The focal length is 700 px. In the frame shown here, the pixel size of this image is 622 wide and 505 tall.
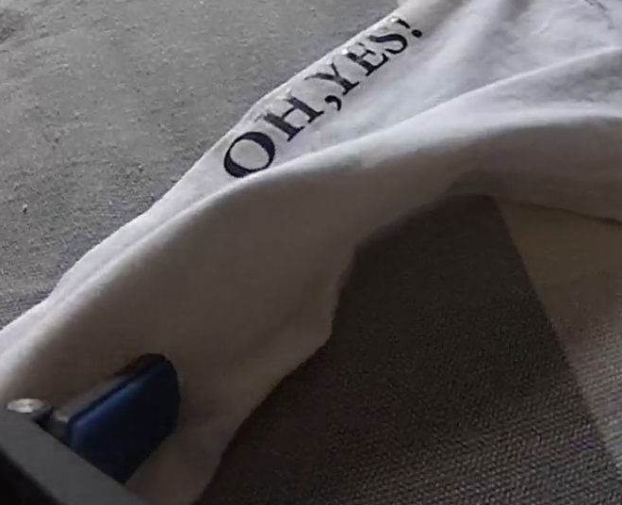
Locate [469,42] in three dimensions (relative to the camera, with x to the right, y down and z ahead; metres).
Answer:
(0.055, -0.074, 0.237)

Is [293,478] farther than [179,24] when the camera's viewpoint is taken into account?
No

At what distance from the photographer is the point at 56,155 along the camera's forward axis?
0.221 meters

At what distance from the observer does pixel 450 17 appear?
250 millimetres

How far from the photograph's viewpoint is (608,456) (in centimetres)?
14.3

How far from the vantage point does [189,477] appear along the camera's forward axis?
144 mm

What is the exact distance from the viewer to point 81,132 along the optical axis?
22.7cm

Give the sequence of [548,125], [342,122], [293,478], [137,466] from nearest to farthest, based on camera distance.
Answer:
[137,466] → [293,478] → [548,125] → [342,122]

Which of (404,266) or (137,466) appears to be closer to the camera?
(137,466)

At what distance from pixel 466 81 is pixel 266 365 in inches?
4.76

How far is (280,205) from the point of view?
0.149 meters

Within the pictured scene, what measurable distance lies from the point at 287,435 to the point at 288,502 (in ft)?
0.052

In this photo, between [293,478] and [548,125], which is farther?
[548,125]

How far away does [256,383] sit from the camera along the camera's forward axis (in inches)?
6.11

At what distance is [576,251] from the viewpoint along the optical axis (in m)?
0.178

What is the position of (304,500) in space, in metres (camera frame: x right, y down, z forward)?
(-0.002, 0.053, 0.144)

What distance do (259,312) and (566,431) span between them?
7.4 centimetres

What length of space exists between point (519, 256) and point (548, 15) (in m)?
0.121

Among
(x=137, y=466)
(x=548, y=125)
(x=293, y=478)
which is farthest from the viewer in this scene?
(x=548, y=125)

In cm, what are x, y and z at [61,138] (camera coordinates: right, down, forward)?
(-8.5, -3.7, 22.6)

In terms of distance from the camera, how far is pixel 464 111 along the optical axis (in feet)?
0.610

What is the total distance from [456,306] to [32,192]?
13.5cm
